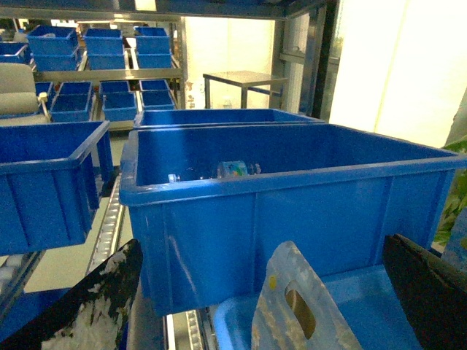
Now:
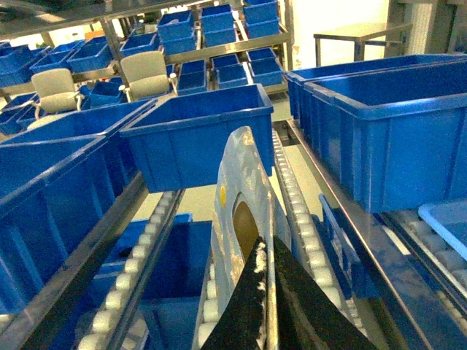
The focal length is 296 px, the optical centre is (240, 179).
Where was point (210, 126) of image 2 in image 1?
[7, 171]
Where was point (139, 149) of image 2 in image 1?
out of view
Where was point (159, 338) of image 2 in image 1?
out of view
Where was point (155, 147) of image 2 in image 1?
out of view
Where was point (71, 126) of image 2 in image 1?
out of view
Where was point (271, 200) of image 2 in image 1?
moved
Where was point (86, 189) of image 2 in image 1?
out of view
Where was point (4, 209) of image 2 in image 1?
out of view
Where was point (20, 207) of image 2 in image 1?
out of view
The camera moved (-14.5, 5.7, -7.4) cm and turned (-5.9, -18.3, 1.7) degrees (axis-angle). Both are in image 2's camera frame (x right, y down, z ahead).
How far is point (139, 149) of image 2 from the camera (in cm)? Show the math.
Same point in image 1: out of view, so can't triangulate
Depth ≈ 64.8 cm
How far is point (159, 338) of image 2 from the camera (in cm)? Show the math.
Same point in image 1: out of view, so can't triangulate
Depth ≈ 65.4 cm
